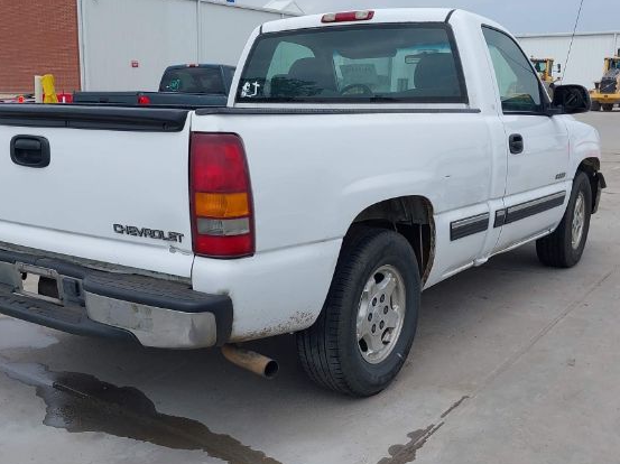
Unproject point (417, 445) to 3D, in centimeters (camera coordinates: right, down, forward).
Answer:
(46, 92, 324)

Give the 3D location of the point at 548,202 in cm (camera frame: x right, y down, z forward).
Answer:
(166, -21, 531)

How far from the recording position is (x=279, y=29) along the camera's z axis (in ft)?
16.5

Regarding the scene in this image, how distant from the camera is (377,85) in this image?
4.63 meters

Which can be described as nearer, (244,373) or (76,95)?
(244,373)

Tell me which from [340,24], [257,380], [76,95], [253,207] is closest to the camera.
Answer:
[253,207]

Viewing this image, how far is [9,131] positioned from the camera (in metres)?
3.28

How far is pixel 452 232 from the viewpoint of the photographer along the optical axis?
13.3 feet

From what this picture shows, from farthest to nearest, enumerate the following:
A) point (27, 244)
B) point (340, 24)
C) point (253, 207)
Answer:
1. point (340, 24)
2. point (27, 244)
3. point (253, 207)

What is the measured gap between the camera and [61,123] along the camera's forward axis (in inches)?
121

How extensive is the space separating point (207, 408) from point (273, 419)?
13.4 inches

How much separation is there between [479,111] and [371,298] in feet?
4.70

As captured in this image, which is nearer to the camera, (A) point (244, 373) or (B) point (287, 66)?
(A) point (244, 373)

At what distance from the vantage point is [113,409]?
3535 mm

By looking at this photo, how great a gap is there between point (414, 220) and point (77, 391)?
75.7 inches

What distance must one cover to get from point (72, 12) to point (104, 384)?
26972 millimetres

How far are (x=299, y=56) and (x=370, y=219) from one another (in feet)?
5.76

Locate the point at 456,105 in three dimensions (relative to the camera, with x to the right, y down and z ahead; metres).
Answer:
(0.84, -0.72, 4.37)

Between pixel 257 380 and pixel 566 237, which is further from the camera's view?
pixel 566 237

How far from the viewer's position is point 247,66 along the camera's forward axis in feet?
17.0

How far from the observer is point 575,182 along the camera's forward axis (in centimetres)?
603

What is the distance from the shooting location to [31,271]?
10.5ft

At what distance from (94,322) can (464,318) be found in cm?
272
